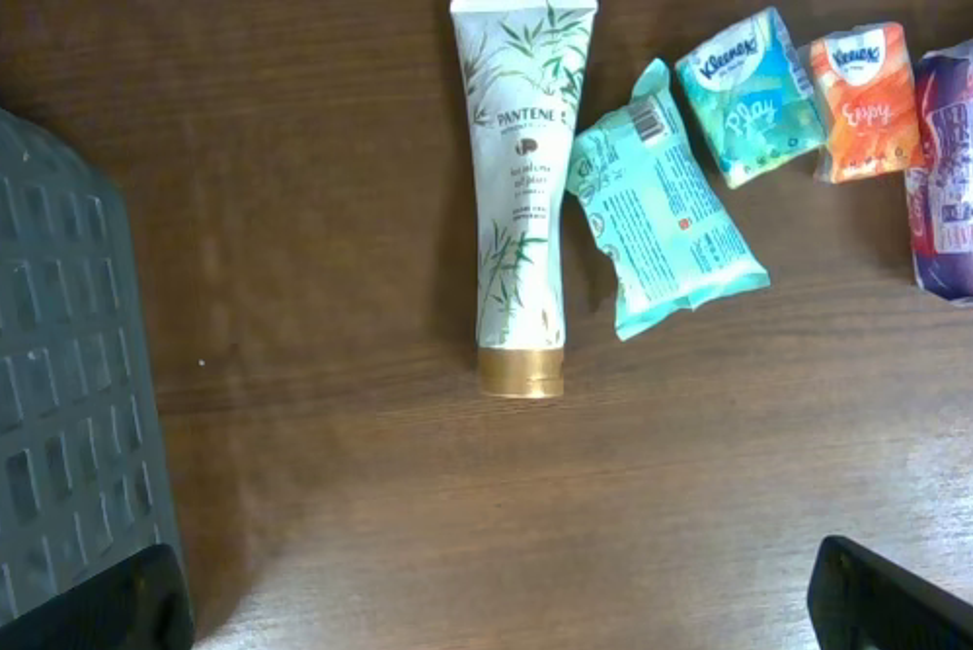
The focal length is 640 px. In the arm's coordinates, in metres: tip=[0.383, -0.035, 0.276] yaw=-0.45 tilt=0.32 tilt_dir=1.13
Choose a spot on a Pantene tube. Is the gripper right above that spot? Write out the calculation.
Pantene tube: at (525, 38)
Spot straight below the gripper: (502, 358)
Error right in the picture ≈ 0.010 m
Error up in the picture ≈ 0.165 m
Picture right, in the arm's axes = (cos(yaw), sin(yaw)) = (cos(-0.45), sin(-0.45)) = (0.900, -0.435)
Picture up, in the arm's axes = (-sin(yaw), cos(yaw)) = (0.435, 0.900)
Move = error right · picture right + error up · picture up = 0.010 · (0.900, -0.435) + 0.165 · (0.435, 0.900) = (0.081, 0.144) m
Target = tip + move = (0.383, -0.035) + (0.081, 0.144) = (0.464, 0.109) m
Length of the move = √(0.081² + 0.144²) = 0.165 m
Lined up (within 0.02 m)? 0.165 ≥ 0.02, so no
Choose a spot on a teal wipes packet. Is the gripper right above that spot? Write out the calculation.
Teal wipes packet: at (667, 237)
Spot straight below the gripper: (502, 358)
Error right in the picture ≈ 0.085 m
Error up in the picture ≈ 0.063 m
Picture right, in the arm's axes = (cos(yaw), sin(yaw)) = (cos(-0.45), sin(-0.45)) = (0.900, -0.435)
Picture up, in the arm's axes = (-sin(yaw), cos(yaw)) = (0.435, 0.900)
Move = error right · picture right + error up · picture up = 0.085 · (0.900, -0.435) + 0.063 · (0.435, 0.900) = (0.104, 0.020) m
Target = tip + move = (0.383, -0.035) + (0.104, 0.020) = (0.487, -0.015) m
Length of the move = √(0.104² + 0.020²) = 0.106 m
Lined up (within 0.02 m)? 0.106 ≥ 0.02, so no
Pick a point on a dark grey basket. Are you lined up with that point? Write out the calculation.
Dark grey basket: at (22, 469)
Spot straight below the gripper: (502, 358)
Error right in the picture ≈ -0.186 m
Error up in the picture ≈ -0.032 m
Picture right, in the arm's axes = (cos(yaw), sin(yaw)) = (cos(-0.45), sin(-0.45)) = (0.900, -0.435)
Picture up, in the arm's axes = (-sin(yaw), cos(yaw)) = (0.435, 0.900)
Move = error right · picture right + error up · picture up = -0.186 · (0.900, -0.435) + (-0.032) · (0.435, 0.900) = (-0.181, 0.052) m
Target = tip + move = (0.383, -0.035) + (-0.181, 0.052) = (0.202, 0.017) m
Length of the move = √((-0.181)² + 0.052²) = 0.188 m
Lined up (within 0.02 m)? 0.188 ≥ 0.02, so no
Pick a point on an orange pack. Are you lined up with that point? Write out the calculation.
Orange pack: at (858, 59)
Spot straight below the gripper: (502, 358)
Error right in the picture ≈ 0.185 m
Error up in the picture ≈ 0.156 m
Picture right, in the arm's axes = (cos(yaw), sin(yaw)) = (cos(-0.45), sin(-0.45)) = (0.900, -0.435)
Picture up, in the arm's axes = (-sin(yaw), cos(yaw)) = (0.435, 0.900)
Move = error right · picture right + error up · picture up = 0.185 · (0.900, -0.435) + 0.156 · (0.435, 0.900) = (0.234, 0.060) m
Target = tip + move = (0.383, -0.035) + (0.234, 0.060) = (0.617, 0.025) m
Length of the move = √(0.234² + 0.060²) = 0.242 m
Lined up (within 0.02 m)? 0.242 ≥ 0.02, so no
